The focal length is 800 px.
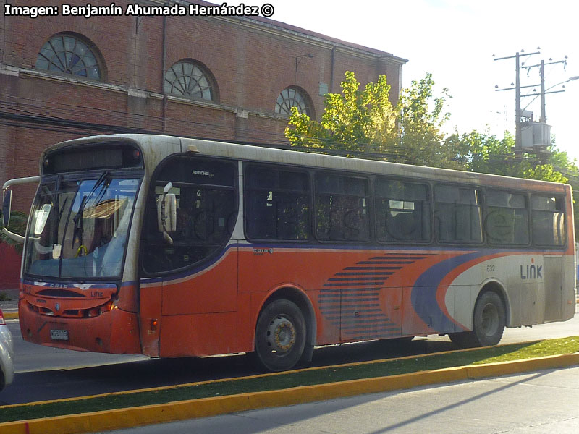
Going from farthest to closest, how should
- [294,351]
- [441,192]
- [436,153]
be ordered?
[436,153], [441,192], [294,351]

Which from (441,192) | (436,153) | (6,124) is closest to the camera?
(441,192)

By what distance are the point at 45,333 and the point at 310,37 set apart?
32883 millimetres

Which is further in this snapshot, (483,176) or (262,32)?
(262,32)

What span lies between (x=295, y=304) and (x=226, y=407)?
12.4ft

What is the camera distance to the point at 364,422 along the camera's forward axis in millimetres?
8016

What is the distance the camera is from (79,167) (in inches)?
419

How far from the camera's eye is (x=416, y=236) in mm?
13852

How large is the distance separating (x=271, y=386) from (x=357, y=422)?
1652 millimetres

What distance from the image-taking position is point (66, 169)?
425 inches

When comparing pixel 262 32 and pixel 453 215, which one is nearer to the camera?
pixel 453 215

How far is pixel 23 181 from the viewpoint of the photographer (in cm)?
1191

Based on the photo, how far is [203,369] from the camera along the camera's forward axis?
39.5 feet

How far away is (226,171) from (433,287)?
16.5 ft

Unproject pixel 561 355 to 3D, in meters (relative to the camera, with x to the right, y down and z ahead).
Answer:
(4.27, 2.18, 12.52)

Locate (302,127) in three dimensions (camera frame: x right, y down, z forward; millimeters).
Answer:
(555, -3708, 33062)

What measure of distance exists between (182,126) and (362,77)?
12644mm

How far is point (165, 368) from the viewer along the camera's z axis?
1198 cm

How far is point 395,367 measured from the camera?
11.2 m

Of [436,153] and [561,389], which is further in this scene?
[436,153]

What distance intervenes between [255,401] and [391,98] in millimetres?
37588

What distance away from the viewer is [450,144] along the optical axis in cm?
3416

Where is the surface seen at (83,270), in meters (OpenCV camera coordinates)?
(-2.57, 0.66, 9.94)
